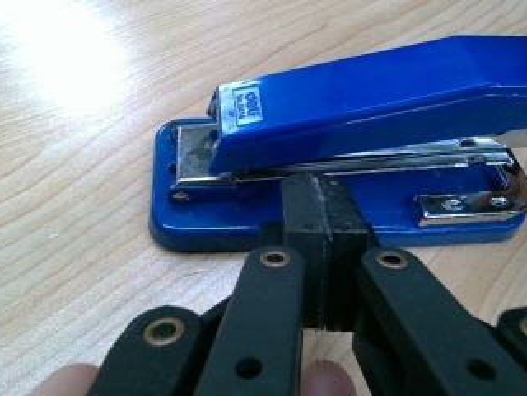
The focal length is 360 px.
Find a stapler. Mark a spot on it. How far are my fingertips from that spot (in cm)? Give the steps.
Where the fingertips would meet: pixel (305, 222), depth ≈ 11.4 cm
Stapler: pixel (404, 119), depth ≈ 9.3 cm
Ahead = object depth − fingertip depth = 9.3 − 11.4 = -2.1 cm
Right of the fingertips ≈ 2.4 cm
Down from the fingertips ≈ -2.8 cm
Distance = √(ahead² + right² + down²) = √((-2.1)² + 2.4² + (-2.8)²) = 4.2 cm
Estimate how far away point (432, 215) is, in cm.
11.6
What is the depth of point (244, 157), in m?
0.098
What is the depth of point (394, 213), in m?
0.120
